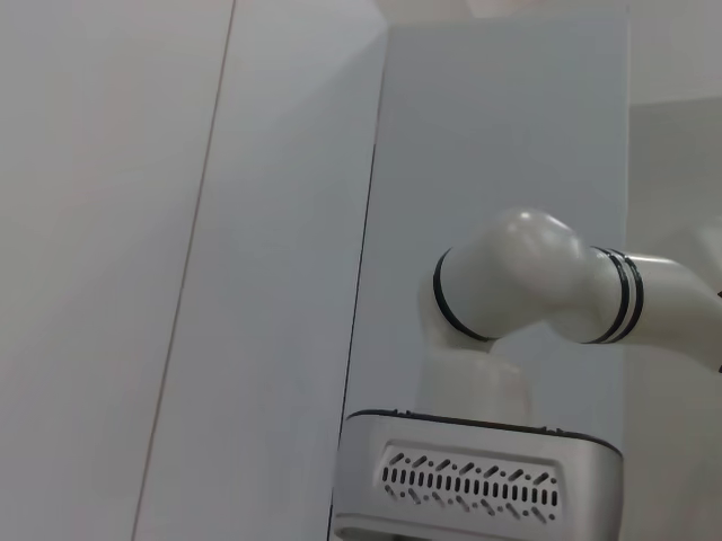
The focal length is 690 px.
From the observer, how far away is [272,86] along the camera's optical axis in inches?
34.10

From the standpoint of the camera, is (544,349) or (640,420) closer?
(544,349)

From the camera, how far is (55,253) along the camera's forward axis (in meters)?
0.580

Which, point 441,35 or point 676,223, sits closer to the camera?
point 441,35

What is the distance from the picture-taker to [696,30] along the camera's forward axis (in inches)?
68.11

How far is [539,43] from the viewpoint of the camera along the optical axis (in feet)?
3.565

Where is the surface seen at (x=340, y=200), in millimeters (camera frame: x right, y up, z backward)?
(-20, 110, -1023)

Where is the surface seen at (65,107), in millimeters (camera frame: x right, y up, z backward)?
(-244, 141, -589)

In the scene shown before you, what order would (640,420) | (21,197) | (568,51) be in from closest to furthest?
(21,197)
(568,51)
(640,420)

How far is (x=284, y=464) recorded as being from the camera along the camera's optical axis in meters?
0.887

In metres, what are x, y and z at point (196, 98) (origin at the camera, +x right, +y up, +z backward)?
(-0.168, 0.187, -0.739)

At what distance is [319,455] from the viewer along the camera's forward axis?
96.6 cm

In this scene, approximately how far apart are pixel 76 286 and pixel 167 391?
15.6cm

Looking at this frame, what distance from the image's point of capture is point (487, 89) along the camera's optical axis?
3.583 feet

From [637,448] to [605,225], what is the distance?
937mm

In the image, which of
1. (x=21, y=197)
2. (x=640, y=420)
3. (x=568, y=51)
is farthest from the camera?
(x=640, y=420)

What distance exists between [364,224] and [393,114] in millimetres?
196

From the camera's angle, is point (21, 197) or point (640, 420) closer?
point (21, 197)

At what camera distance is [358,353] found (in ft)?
3.386

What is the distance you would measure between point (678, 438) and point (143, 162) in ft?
4.811

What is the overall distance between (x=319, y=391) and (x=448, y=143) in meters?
0.438

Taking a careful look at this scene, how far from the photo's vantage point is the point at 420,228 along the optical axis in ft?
3.474

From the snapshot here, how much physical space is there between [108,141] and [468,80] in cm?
65.6
